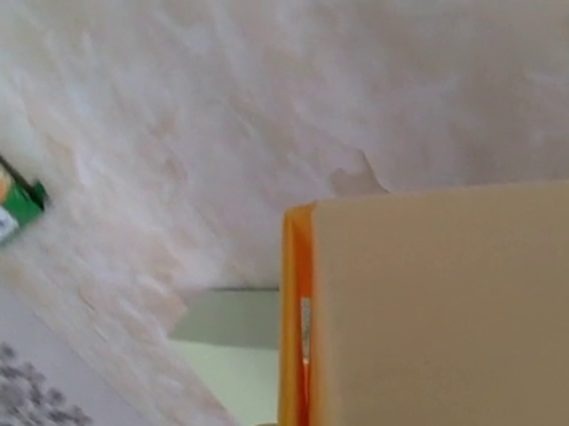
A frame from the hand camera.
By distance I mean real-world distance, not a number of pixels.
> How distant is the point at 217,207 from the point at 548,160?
16.7 centimeters
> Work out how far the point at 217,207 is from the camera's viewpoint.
32.0 centimeters
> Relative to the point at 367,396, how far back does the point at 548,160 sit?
14.3 centimeters
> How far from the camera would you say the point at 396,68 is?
21.2 centimeters
